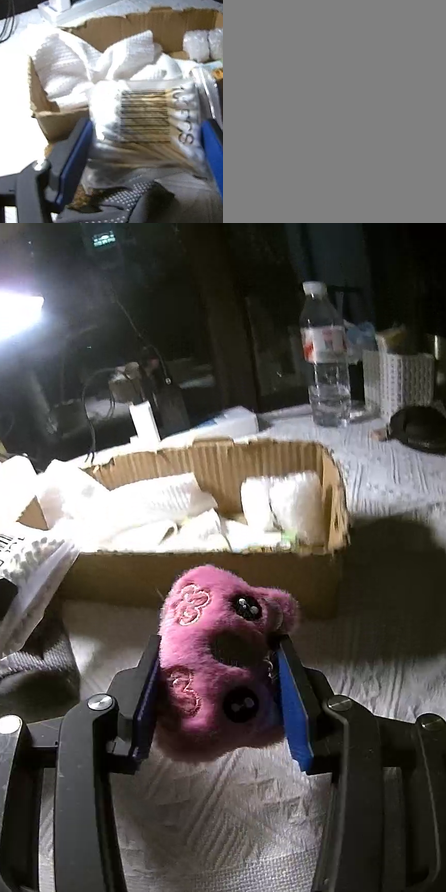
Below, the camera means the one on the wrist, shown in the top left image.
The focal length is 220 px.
**Question:** If I drew a straight line from the power strip @ x=84, y=3 to the grey dotted sock @ x=105, y=222, how long would it be in mm? Just the number.
**Answer:** 369

**Question:** Quick one: depth of the grey dotted sock @ x=105, y=222 in mm? Just the number.
**Answer:** 150

**Question:** Which is further off, point x=36, y=116 or point x=200, y=107?
**Answer:** point x=36, y=116

**Question:** Distance from camera: which is greater, the power strip @ x=84, y=3 or point x=117, y=47?
**Answer:** power strip @ x=84, y=3

**Question:** Range to point x=10, y=140 in mm? Just the number.
**Answer:** 227

**Question:** Is it the case that point x=79, y=195 lies farther from the camera than point x=87, y=60? Yes or no?
**Answer:** no

**Question:** If I'm looking through this camera, how far away is point x=198, y=47 in mm? Just the number.
**Answer:** 256

